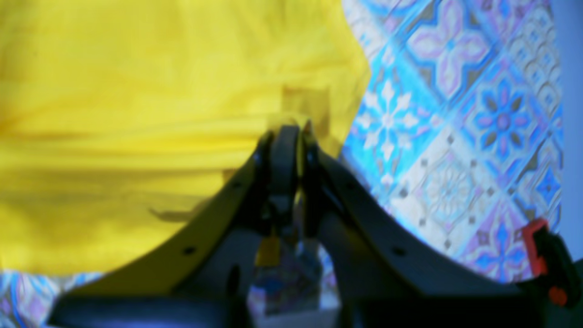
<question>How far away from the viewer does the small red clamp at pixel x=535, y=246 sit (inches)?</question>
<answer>Somewhere near 9.5 inches.</answer>
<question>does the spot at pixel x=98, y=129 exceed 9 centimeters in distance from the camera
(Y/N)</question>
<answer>Y.</answer>
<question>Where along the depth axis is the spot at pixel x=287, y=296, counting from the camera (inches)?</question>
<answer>It's 8.0 inches away.</answer>
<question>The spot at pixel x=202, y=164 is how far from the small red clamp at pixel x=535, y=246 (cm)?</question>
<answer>Looks like 32.0 centimeters.</answer>
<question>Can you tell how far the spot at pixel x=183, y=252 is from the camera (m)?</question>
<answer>Maybe 0.059 meters.</answer>
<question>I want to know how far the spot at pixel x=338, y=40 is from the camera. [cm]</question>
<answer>I'd estimate 20.5 centimeters.</answer>
